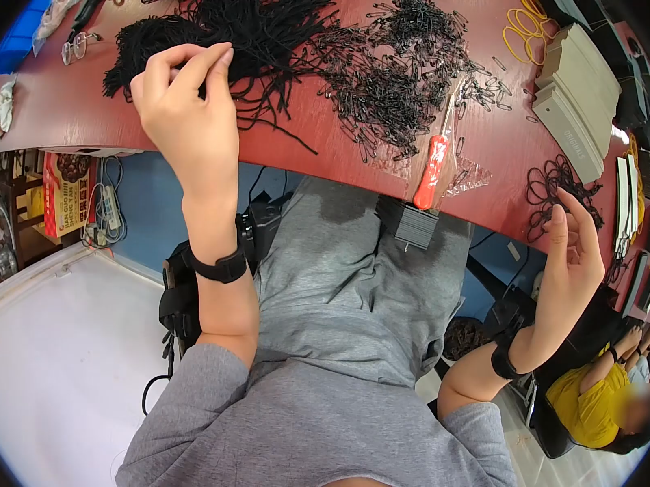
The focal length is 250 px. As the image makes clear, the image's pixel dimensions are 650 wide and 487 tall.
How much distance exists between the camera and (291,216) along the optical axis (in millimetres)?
427

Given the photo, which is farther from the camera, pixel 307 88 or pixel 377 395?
pixel 377 395

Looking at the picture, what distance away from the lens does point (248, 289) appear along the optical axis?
0.885 feet

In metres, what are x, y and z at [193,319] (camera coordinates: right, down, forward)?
(-0.173, 0.100, 0.286)

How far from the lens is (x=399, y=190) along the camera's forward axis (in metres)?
0.200

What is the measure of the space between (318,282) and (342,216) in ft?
0.371

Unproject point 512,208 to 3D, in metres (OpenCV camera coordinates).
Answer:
(0.186, -0.036, 0.194)

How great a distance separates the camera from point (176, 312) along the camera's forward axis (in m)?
0.269

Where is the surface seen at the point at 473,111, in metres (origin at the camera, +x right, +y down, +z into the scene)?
(0.133, -0.120, 0.173)

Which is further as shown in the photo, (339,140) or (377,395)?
(377,395)

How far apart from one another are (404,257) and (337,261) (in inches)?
4.65

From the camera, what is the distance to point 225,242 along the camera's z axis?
0.201 metres

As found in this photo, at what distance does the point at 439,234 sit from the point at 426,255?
1.76 inches

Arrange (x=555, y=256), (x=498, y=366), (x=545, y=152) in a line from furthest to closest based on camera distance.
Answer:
(x=498, y=366) → (x=545, y=152) → (x=555, y=256)

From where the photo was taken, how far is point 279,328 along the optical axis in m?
0.379

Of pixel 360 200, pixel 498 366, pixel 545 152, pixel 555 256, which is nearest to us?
pixel 555 256

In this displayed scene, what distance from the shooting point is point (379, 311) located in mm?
394

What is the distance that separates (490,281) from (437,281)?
0.114m

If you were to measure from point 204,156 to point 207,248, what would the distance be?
8.6 centimetres

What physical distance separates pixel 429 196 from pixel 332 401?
217 millimetres

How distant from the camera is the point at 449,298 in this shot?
40.6 centimetres

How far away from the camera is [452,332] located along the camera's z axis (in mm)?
972

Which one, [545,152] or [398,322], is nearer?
[545,152]
